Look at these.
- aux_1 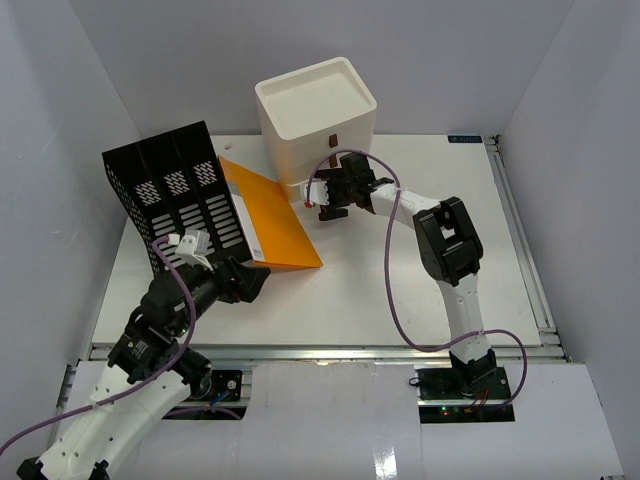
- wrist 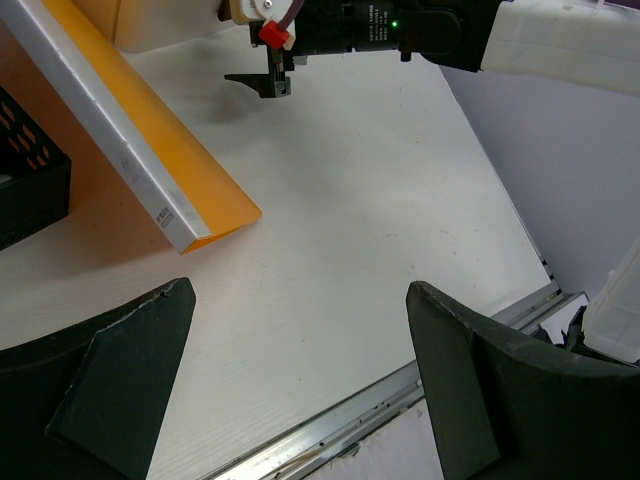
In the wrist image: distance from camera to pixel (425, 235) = 57 cm
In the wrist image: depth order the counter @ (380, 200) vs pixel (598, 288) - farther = Pixel (598, 288)
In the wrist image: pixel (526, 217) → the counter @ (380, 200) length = 42 cm
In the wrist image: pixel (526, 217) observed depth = 79 cm
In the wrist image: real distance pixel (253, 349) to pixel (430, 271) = 28 cm
